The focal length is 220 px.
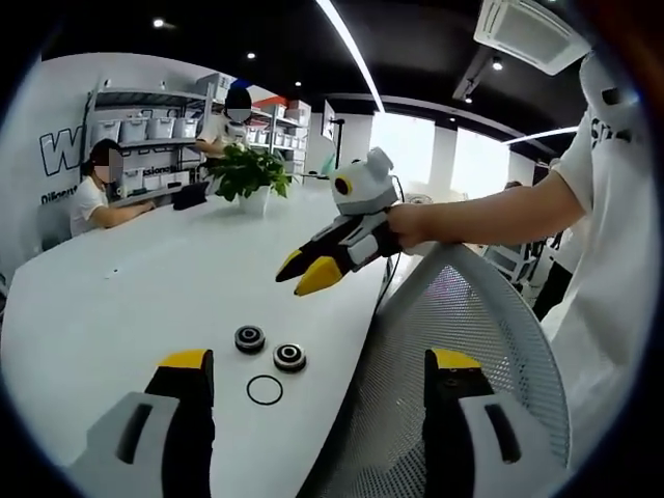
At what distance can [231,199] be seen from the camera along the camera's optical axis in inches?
34.03

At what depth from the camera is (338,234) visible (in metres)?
0.282

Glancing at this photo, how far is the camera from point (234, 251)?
1.834ft

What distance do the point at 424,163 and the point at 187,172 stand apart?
5.172 meters

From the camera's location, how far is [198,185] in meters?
0.999

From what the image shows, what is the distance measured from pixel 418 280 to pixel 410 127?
19.114ft

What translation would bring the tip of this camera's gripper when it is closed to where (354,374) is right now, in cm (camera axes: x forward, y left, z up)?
(16.9, -3.5, -11.9)

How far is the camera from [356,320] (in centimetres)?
36.6

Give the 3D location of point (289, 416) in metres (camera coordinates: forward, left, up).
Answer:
(0.191, 0.042, -0.181)

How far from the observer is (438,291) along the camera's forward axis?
0.881 feet

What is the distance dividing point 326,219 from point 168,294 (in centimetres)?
71.7

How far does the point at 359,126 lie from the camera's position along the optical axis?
513.1cm

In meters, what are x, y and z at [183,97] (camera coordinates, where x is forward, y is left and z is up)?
(1.612, 1.641, 1.764)

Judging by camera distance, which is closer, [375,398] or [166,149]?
[375,398]

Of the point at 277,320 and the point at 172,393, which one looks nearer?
the point at 172,393

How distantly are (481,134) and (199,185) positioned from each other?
240.78 inches

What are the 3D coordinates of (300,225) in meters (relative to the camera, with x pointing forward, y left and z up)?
(0.826, 0.104, 0.101)

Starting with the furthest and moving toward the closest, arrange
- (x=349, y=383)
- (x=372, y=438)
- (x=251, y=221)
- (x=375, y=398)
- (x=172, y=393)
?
1. (x=251, y=221)
2. (x=349, y=383)
3. (x=375, y=398)
4. (x=372, y=438)
5. (x=172, y=393)

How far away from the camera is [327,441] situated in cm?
17.1

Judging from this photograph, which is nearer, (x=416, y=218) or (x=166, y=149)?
(x=416, y=218)

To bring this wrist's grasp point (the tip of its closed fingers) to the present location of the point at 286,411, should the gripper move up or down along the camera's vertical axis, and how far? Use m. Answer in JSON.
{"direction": "down", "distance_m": 0.120}

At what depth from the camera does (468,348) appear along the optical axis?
0.163m

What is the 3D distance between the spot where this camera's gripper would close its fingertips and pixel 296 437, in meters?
0.149

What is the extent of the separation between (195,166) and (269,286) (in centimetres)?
300.0

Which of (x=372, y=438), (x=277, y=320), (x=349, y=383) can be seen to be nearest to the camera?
(x=372, y=438)

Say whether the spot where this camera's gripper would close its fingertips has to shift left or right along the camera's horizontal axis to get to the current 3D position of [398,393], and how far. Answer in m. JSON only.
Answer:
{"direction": "right", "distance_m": 0.076}

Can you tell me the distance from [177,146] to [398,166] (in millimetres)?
4892
